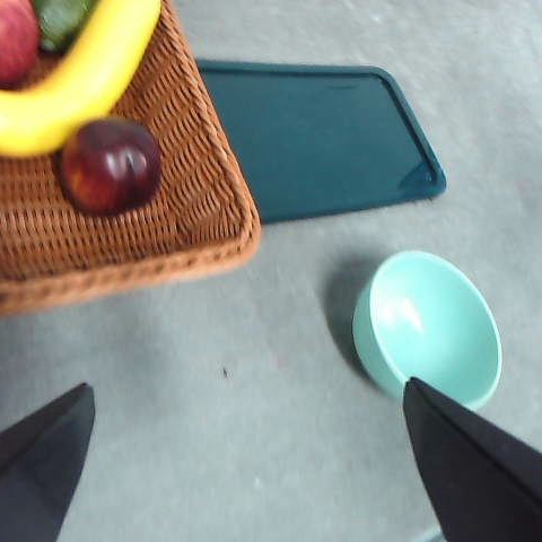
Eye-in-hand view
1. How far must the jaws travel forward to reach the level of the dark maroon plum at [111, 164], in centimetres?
Something like 20.3 cm.
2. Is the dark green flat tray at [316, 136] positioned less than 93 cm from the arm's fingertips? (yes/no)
Yes
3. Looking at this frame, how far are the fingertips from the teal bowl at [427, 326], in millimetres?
Around 360 mm, I'd say.
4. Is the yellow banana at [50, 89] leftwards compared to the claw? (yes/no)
Yes
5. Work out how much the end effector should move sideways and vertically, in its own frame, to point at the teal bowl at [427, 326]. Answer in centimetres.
To center the teal bowl at [427, 326] on the tool axis, the gripper moves 15.3 cm right and 13.1 cm down.
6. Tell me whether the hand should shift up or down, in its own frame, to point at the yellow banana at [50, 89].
In gripper coordinates, the vertical direction toward the yellow banana at [50, 89] is up.
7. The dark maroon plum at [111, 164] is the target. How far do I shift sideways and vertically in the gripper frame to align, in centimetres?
In the gripper frame, pointing the fingers straight at the dark maroon plum at [111, 164] calls for a shift of 8.4 cm left and 2.4 cm up.
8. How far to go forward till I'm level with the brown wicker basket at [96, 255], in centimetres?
Looks like 22.2 cm.
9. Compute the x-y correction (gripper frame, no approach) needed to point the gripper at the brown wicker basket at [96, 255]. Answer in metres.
The sideways and vertical offset from the gripper's axis to the brown wicker basket at [96, 255] is 0.105 m left and 0.040 m down.
